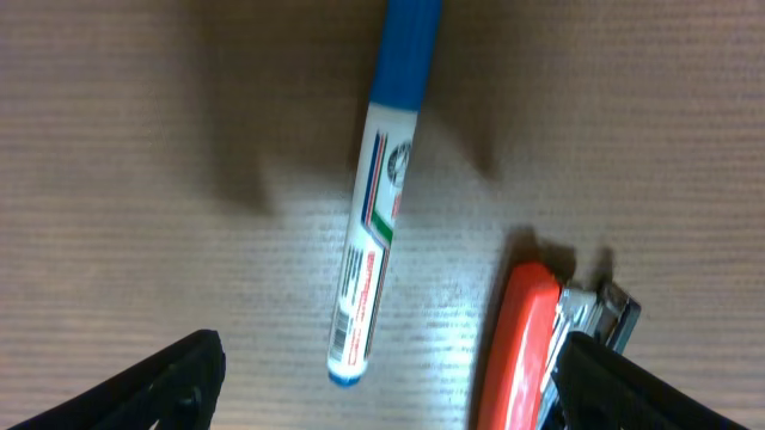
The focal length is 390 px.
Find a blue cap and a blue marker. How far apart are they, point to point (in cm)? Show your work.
Blue cap: at (408, 85), depth ≈ 10.7 cm
Blue marker: at (404, 55), depth ≈ 10.5 cm
Gap across the image ≈ 0.8 cm
Depth gap = 10.7 − 10.5 = 0.2 cm
Straight-line distance = √(gap across the image² + depth gap²) = √(0.8² + 0.2²) = 0.8 cm
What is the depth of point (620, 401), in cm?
7.0
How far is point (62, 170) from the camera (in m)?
0.129
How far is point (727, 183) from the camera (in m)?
0.131
